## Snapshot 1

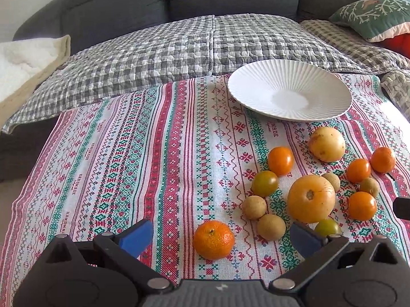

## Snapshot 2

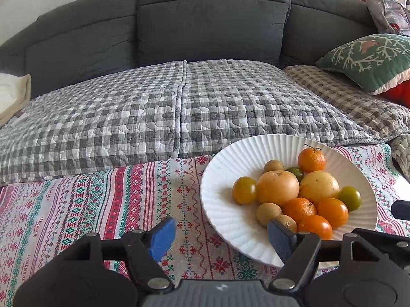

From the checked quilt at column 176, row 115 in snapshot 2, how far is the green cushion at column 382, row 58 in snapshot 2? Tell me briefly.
approx 0.515 m

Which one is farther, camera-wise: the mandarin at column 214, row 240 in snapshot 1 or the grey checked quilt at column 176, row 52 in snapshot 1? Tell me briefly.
It would be the grey checked quilt.

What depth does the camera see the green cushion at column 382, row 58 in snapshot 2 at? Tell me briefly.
About 0.358 m from the camera.

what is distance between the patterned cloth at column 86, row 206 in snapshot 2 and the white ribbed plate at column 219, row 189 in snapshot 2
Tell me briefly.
0.192 m or so.

